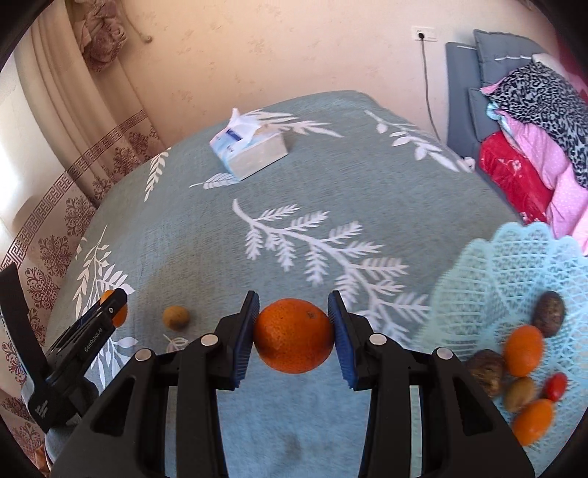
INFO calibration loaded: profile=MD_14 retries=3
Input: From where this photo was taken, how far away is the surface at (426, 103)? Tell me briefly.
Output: It's roughly 99.8 centimeters from the lens.
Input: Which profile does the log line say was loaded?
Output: The log line says the profile was MD_14.
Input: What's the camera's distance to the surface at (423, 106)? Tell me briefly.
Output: Estimated at 101.3 centimeters.
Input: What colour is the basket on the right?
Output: The basket is light blue.
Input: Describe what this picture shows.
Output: A robot gripper holds a round orange fruit above a cloth-covered table, with a basket of fruit on the right and a small box near the back.
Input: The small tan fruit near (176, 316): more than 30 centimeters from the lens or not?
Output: No.
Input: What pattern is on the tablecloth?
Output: White leafy branches
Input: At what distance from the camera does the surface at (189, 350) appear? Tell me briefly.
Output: 6.9 centimeters.
